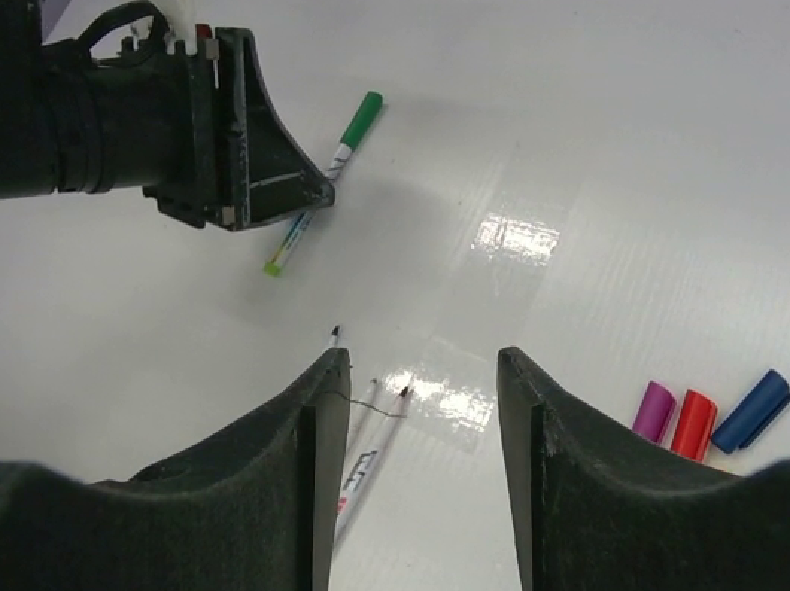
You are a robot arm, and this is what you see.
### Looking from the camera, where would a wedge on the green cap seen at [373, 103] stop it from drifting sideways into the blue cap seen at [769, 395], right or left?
Right.

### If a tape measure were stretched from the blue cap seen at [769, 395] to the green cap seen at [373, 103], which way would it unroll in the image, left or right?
Left.

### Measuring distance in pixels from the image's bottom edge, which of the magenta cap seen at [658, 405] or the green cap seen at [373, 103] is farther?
The green cap.

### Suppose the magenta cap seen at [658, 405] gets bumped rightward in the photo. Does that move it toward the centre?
No.

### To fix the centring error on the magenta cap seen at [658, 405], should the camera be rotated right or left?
Right.

